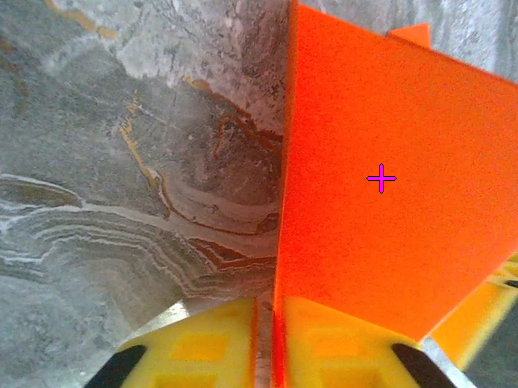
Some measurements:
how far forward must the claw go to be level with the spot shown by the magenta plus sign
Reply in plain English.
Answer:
It's 2.5 centimetres.
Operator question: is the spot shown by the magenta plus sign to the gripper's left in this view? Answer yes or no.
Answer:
No.
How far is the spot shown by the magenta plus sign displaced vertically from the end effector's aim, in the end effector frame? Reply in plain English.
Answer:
Nudge it 3.3 centimetres up.
